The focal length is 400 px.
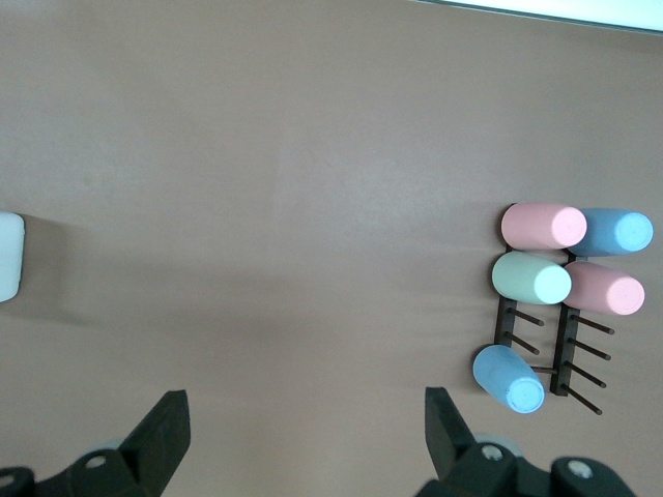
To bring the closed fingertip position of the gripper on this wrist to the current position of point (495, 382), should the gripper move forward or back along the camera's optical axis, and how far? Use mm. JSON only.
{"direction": "forward", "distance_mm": 410}

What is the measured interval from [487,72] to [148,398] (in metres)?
0.766

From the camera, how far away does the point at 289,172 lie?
641mm

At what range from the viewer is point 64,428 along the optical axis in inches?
26.20

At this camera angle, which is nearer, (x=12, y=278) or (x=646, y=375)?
(x=12, y=278)

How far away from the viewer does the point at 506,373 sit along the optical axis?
56.6cm

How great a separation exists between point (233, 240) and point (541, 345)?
0.536 metres

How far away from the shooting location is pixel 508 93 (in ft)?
2.089

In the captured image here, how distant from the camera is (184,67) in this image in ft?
2.065

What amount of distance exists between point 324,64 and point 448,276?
393 millimetres

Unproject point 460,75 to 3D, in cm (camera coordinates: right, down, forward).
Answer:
(20.1, -27.9, 63.4)

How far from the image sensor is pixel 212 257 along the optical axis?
0.649 metres

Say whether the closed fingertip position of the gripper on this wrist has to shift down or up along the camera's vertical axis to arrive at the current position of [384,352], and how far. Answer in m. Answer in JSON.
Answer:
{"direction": "down", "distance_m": 0.110}

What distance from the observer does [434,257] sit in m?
0.653

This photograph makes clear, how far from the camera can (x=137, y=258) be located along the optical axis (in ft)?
2.125

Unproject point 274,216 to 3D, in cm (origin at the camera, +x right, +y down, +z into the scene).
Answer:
(-9.6, -5.3, 64.5)

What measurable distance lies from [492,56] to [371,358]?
52.5cm

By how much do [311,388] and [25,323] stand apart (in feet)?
1.584

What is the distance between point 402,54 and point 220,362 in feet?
1.900

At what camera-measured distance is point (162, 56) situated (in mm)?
628

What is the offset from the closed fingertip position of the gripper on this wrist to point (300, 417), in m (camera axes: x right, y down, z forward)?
(-0.045, 0.221, 0.504)

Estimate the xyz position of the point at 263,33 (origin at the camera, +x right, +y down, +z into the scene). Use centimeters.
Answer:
(-11.1, -34.1, 62.7)

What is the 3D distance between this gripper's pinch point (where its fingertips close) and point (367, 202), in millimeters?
505
